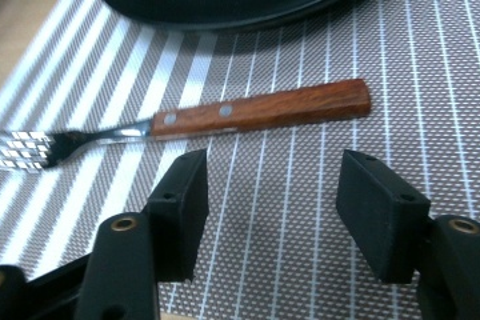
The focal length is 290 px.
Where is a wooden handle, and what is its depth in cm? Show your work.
Location: (338, 100)
Edge pixels: (153, 125), (368, 96)
Span in the image = √((368 - 153)² + (125 - 96)²) = 217 px
Real span ≈ 9.8 cm
Distance from the camera = focal length · real span / span in the image = 290 · 9.8 / 217 = 13.1 cm
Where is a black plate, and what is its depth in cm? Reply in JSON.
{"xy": [175, 15], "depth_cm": 16.6}
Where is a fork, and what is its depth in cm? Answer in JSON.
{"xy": [32, 151], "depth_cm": 16.3}
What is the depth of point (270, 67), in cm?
15.0
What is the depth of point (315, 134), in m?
0.13
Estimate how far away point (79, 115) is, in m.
0.17
